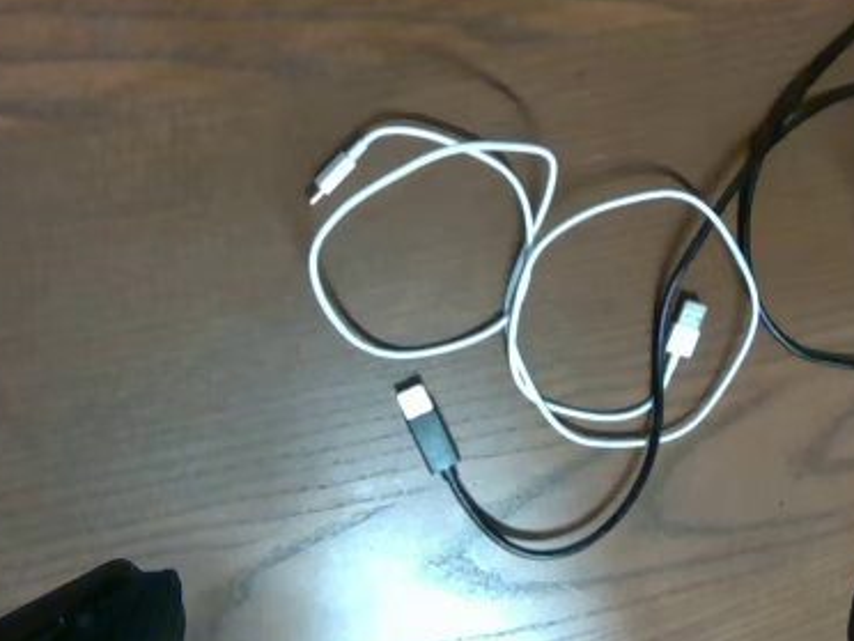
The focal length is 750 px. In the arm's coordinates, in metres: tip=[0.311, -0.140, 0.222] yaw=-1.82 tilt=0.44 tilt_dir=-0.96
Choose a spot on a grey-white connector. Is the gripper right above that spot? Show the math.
Grey-white connector: pixel (682, 343)
Spot straight below the gripper: (357, 356)
Error right in the picture ≈ 0.148 m
Error up in the picture ≈ 0.003 m
Picture right, in the arm's axes = (cos(yaw), sin(yaw)) = (cos(-1.82), sin(-1.82)) = (-0.247, -0.969)
Picture up, in the arm's axes = (-sin(yaw), cos(yaw)) = (0.969, -0.247)
Move = error right × picture right + error up × picture up = 0.148 × (-0.247, -0.969) + 0.003 × (0.969, -0.247) = (-0.034, -0.144) m
Goal = tip + move = (0.311, -0.140) + (-0.034, -0.144) = (0.277, -0.284) m
Length of the move = √((-0.034)² + (-0.144)²) = 0.148 m
Lined up (within 0.02 m)? 0.148 ≥ 0.02, so no
